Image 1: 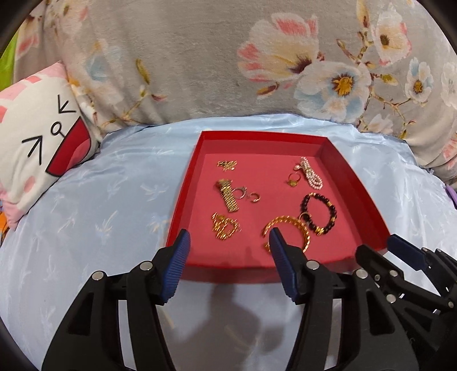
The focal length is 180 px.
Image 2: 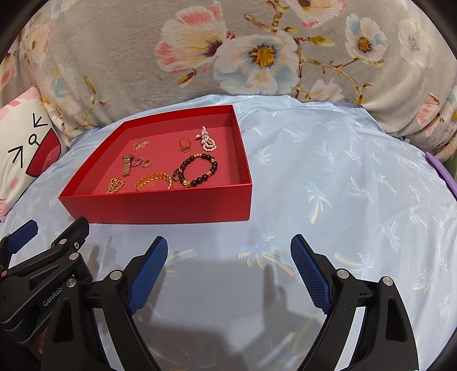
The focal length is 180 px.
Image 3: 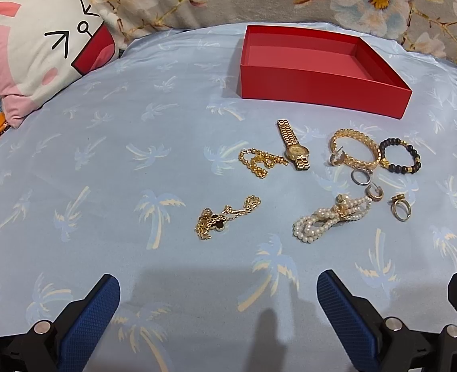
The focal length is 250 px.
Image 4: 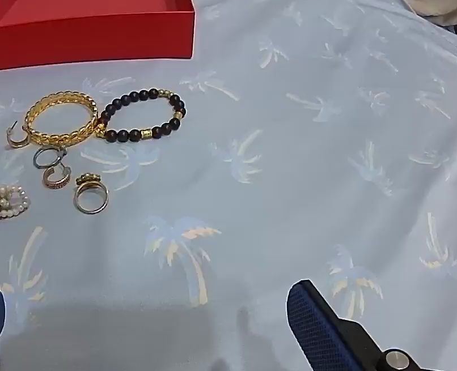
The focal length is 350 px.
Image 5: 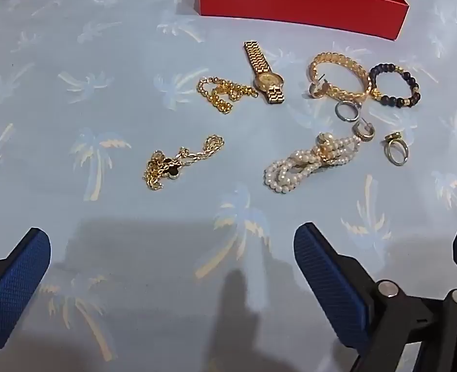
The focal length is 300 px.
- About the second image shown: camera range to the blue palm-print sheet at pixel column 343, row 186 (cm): 21
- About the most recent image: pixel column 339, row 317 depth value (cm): 8
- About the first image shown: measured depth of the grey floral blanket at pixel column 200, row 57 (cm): 30
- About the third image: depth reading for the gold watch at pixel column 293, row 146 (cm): 23
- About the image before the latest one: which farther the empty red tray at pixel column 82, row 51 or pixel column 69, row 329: empty red tray at pixel column 82, row 51
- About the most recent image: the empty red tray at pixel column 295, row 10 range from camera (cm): 27
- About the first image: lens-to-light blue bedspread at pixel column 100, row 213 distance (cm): 21
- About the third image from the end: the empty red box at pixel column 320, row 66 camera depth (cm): 39
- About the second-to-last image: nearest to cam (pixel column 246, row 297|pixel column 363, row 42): pixel column 246, row 297
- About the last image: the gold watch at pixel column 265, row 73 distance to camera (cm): 22
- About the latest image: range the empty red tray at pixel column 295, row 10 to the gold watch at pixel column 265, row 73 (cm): 11
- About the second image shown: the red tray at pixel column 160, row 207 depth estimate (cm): 16
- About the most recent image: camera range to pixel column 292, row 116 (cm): 21
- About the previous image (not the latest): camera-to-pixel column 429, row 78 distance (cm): 41
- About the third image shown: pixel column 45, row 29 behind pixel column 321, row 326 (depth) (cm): 19
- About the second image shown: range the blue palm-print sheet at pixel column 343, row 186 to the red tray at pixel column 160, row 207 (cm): 23
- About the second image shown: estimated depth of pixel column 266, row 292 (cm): 12
